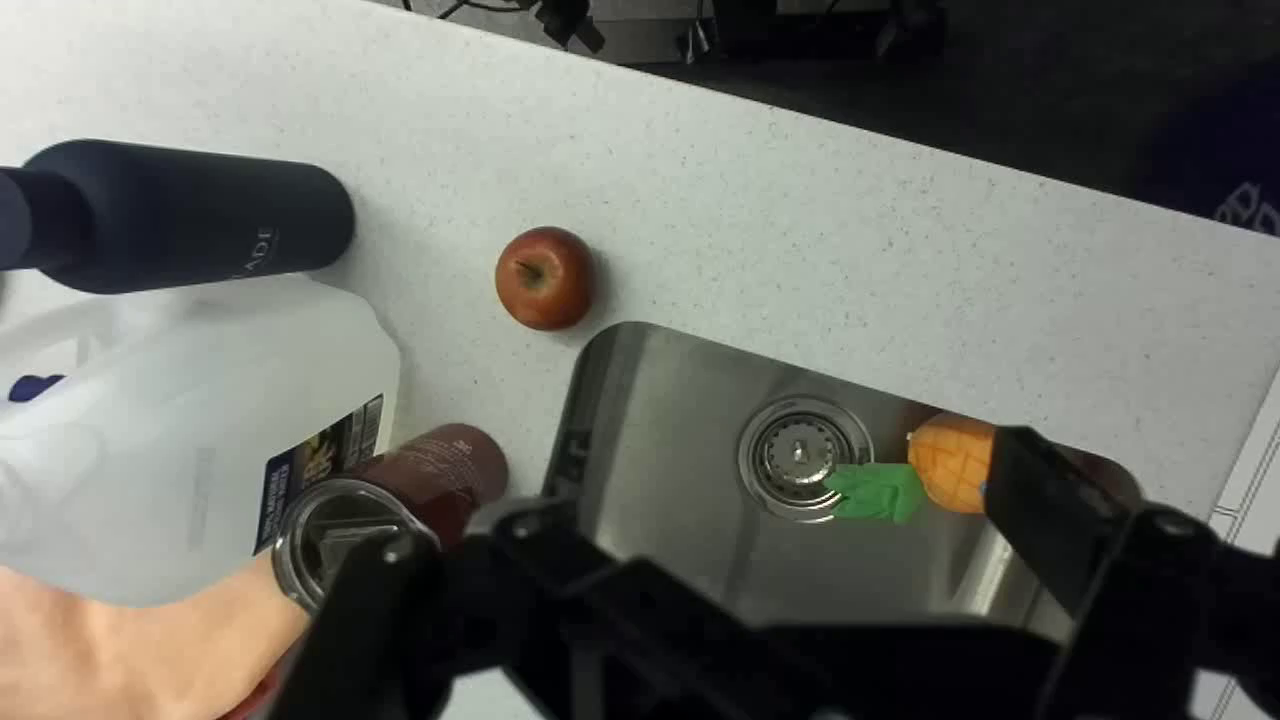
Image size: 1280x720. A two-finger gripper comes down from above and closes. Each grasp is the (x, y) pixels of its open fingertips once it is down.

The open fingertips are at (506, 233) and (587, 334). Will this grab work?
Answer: Yes

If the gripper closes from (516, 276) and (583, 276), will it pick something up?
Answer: No

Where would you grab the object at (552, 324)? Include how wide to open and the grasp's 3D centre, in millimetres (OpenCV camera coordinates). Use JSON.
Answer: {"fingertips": [[531, 214], [568, 342]], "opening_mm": 87, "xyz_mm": [-61, -54, 482]}

